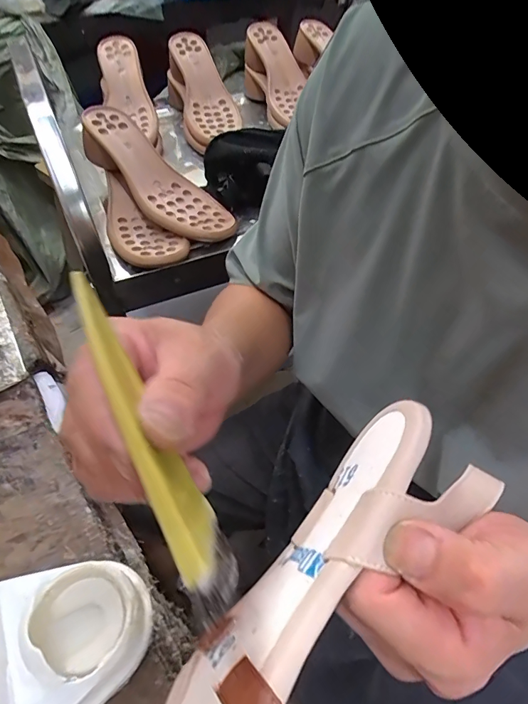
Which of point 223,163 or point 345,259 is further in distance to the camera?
point 223,163

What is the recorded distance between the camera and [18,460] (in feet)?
1.254

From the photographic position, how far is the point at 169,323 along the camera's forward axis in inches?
7.90

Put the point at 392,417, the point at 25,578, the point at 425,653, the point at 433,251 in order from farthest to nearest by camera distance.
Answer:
the point at 25,578 → the point at 433,251 → the point at 392,417 → the point at 425,653

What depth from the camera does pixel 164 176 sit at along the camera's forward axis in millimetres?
548

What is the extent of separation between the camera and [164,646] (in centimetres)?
30.1

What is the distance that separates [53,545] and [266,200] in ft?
1.106

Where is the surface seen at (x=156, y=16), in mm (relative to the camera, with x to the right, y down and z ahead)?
(-367, -1151, 1427)

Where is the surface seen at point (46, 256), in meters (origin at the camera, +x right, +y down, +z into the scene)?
(-0.687, -0.302, 1.317)

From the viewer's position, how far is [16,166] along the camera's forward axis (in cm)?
127.7

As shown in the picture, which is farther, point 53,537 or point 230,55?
point 230,55

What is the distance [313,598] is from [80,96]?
1602mm

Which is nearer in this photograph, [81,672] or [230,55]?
[81,672]

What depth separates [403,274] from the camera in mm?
279

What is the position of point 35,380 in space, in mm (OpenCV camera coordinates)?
(-242, 30, 441)

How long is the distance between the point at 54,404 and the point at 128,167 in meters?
0.305

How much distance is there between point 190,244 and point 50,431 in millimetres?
271

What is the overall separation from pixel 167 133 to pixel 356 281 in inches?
24.88

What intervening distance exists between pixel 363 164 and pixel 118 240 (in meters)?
0.343

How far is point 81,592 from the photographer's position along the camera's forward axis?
29.8 centimetres

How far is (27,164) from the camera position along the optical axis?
1.304 meters

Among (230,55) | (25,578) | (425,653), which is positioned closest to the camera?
(425,653)

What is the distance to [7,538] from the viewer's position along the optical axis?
0.340 metres
